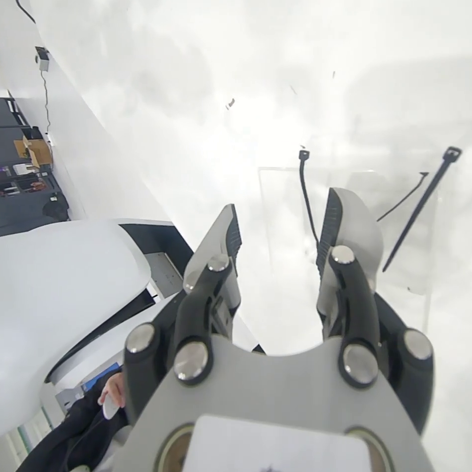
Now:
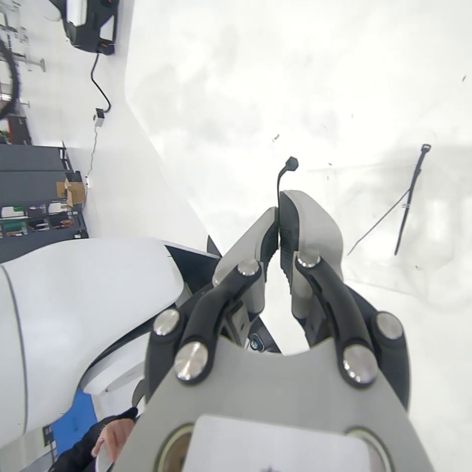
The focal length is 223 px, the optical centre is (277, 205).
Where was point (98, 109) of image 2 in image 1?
[38, 48]
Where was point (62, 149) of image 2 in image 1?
[10, 100]
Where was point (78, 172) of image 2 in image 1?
[35, 128]
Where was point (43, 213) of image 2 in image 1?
[9, 176]
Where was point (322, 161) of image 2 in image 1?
[293, 141]
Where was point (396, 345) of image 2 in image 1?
on the gripper
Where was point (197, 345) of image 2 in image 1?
on the gripper
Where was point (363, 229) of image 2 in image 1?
hidden
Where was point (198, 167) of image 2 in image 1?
[145, 138]
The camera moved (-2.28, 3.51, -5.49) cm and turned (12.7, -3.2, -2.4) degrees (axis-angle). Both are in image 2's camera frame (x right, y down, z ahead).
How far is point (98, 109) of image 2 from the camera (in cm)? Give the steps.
Same point in image 1: (38, 48)
Lens distortion: small
Without the rotation = (38, 48) rotated by (-12.7, 3.2, 2.4) degrees = (93, 111)
Shift in x = 93 − 98 = -5 px, too small to triangulate
Depth ≈ 289.2 cm
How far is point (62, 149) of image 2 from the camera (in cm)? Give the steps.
Same point in image 1: (10, 100)
Lens distortion: small
Without the rotation = (10, 100) rotated by (-12.7, 3.2, 2.4) degrees = (59, 151)
Shift in x = 59 − 62 = -3 px, too small to triangulate
Depth ≈ 399.6 cm
